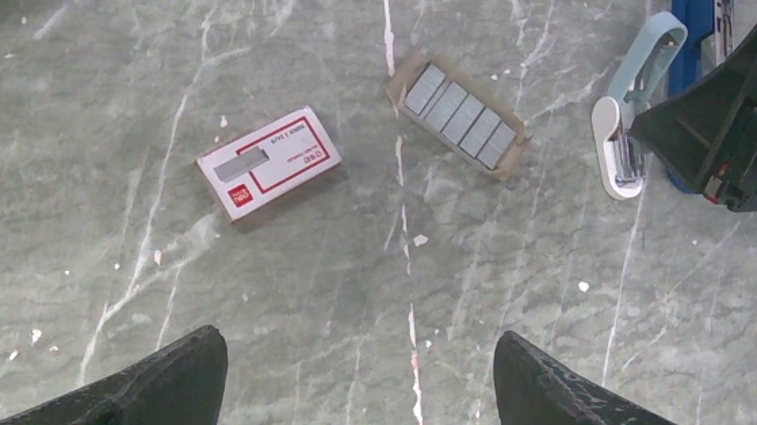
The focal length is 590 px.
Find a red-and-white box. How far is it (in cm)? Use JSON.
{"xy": [266, 163], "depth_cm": 30.9}
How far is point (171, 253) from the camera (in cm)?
30.3
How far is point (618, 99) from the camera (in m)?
0.366
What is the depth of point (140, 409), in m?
0.097
